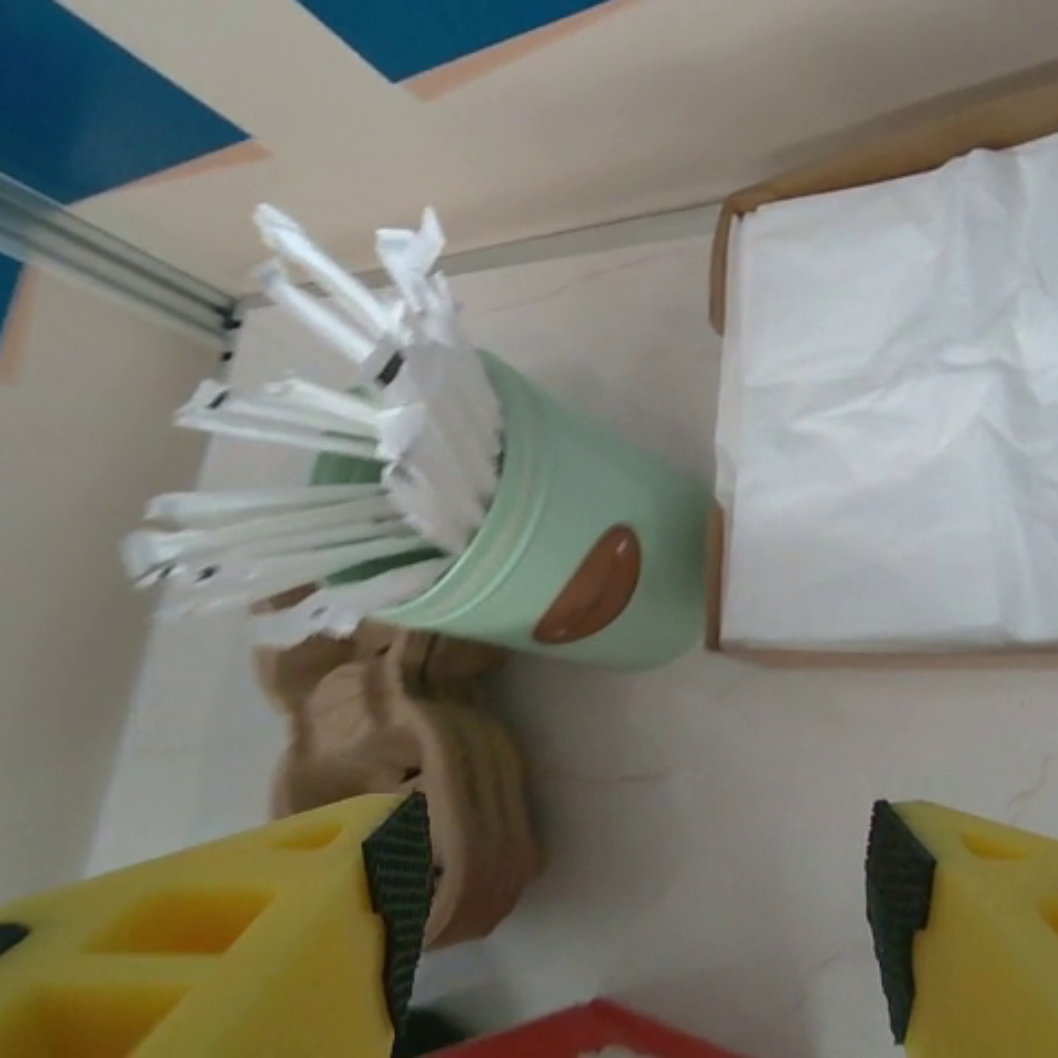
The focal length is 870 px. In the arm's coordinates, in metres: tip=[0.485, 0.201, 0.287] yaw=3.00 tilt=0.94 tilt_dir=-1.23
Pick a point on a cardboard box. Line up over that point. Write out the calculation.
Cardboard box: pixel (1001, 115)
Spot straight below the gripper: (1019, 833)
Error right in the picture ≈ 0.028 m (as if seen from straight overhead; perspective puts the point's pixel left of the landing spot)
Error up in the picture ≈ 0.271 m
Picture right, in the arm's axes = (cos(yaw), sin(yaw)) = (cos(3.00), sin(3.00)) = (-0.990, 0.141)
Picture up, in the arm's axes = (-sin(yaw), cos(yaw)) = (-0.141, -0.990)
Move = error right × picture right + error up × picture up = 0.028 × (-0.990, 0.141) + 0.271 × (-0.141, -0.990) = (-0.066, -0.264) m
Target = tip + move = (0.485, 0.201) + (-0.066, -0.264) = (0.419, -0.063) m
Length of the move = √((-0.066)² + (-0.264)²) = 0.272 m
Lined up before moving (within 0.02 m)? 0.272 ≥ 0.02, so no
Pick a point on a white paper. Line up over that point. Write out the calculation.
White paper: pixel (1026, 417)
Spot straight below the gripper: (1019, 833)
Error right in the picture ≈ 0.020 m
Error up in the picture ≈ 0.139 m
Picture right, in the arm's axes = (cos(yaw), sin(yaw)) = (cos(3.00), sin(3.00)) = (-0.990, 0.141)
Picture up, in the arm's axes = (-sin(yaw), cos(yaw)) = (-0.141, -0.990)
Move = error right × picture right + error up × picture up = 0.020 × (-0.990, 0.141) + 0.139 × (-0.141, -0.990) = (-0.039, -0.135) m
Target = tip + move = (0.485, 0.201) + (-0.039, -0.135) = (0.446, 0.066) m
Length of the move = √((-0.039)² + (-0.135)²) = 0.141 m
Lined up before moving (within 0.02 m)? 0.141 ≥ 0.02, so no
